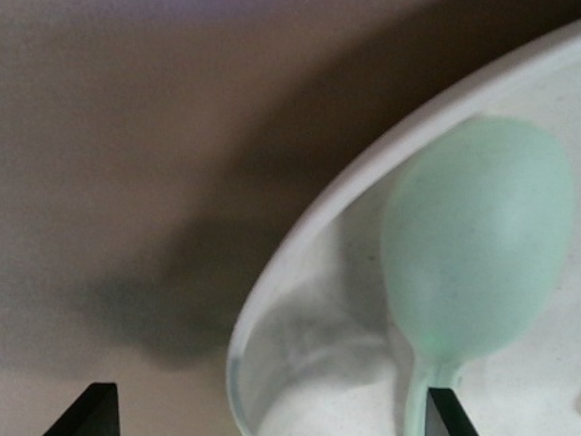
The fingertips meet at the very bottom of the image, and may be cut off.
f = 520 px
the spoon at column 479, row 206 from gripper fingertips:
9.6 centimeters
